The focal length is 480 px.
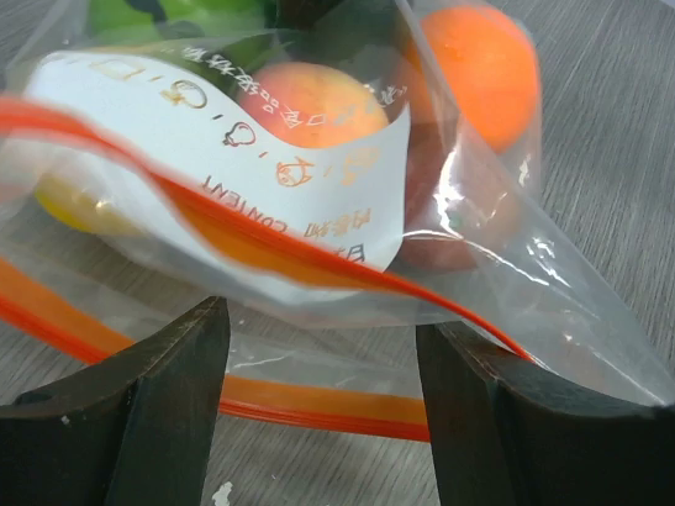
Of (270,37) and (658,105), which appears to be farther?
(658,105)

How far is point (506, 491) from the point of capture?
7.6 cm

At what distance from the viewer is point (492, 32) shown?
226 millimetres

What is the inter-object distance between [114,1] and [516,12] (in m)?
0.30

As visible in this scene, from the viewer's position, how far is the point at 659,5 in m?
0.42

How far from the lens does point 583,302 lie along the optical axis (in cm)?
24.7

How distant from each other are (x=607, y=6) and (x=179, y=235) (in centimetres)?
44.0

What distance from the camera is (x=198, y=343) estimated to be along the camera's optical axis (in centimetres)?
11.3

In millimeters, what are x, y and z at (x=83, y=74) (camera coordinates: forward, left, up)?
(112, 60, 42)

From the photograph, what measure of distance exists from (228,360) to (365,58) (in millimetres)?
132

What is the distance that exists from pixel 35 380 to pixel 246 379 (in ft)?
0.26

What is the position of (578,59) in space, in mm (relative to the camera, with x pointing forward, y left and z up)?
(357, -177, 142)

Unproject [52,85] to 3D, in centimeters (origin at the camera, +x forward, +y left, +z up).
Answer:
(10.9, 6.5, 3.8)

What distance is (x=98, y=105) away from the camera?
111 millimetres

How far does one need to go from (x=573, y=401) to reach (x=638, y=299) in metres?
0.23

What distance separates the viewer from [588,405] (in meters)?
0.07

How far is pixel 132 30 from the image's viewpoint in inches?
7.27

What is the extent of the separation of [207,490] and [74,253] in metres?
0.11

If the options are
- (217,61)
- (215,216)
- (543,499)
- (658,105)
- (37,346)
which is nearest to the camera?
(543,499)

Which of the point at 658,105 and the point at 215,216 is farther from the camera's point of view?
the point at 658,105

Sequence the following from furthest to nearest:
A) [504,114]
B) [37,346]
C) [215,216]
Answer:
[504,114] → [37,346] → [215,216]

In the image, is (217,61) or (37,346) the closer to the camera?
(217,61)

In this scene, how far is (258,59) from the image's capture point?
170mm
